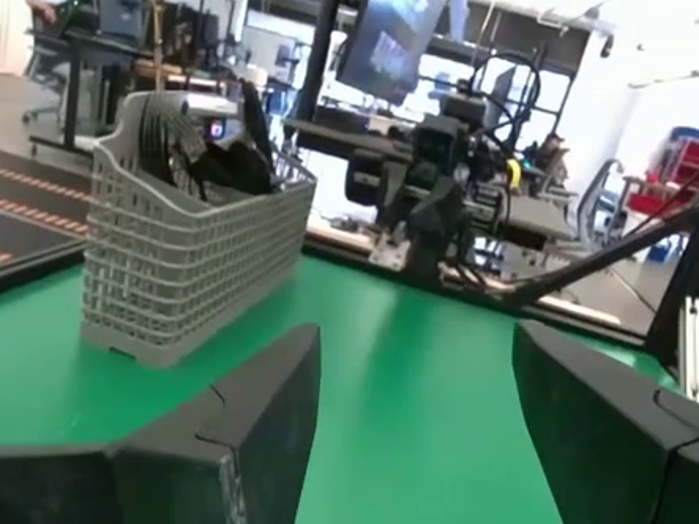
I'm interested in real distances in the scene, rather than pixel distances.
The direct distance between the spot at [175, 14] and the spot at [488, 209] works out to 4.78 meters.
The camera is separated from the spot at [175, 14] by 4.52 meters.
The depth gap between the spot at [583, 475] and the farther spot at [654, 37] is 4.47 meters.
